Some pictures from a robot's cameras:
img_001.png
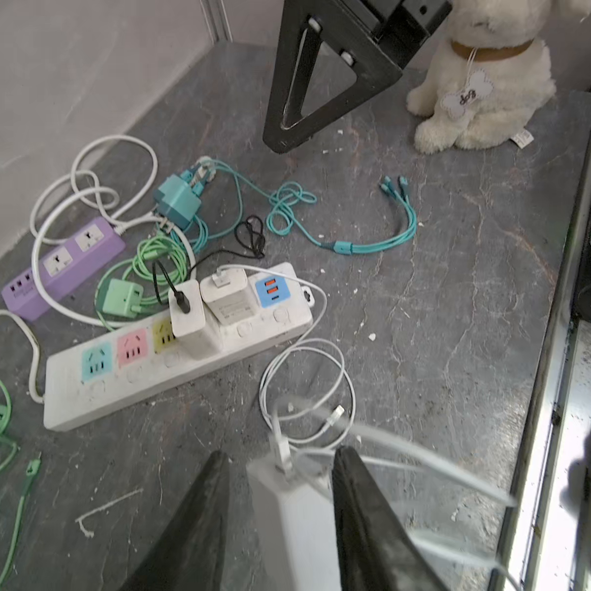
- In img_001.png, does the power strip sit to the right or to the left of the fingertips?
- Left.
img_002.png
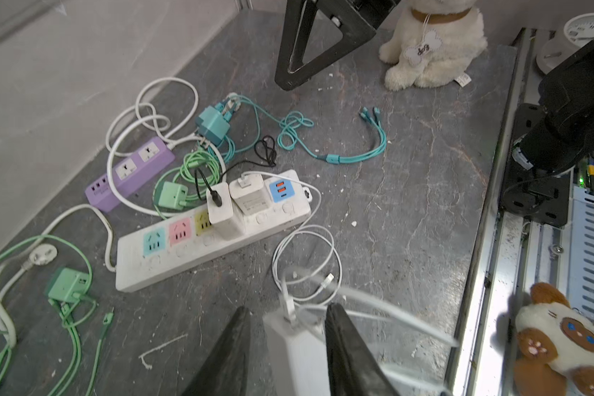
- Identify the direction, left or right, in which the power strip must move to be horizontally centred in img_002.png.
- Right.
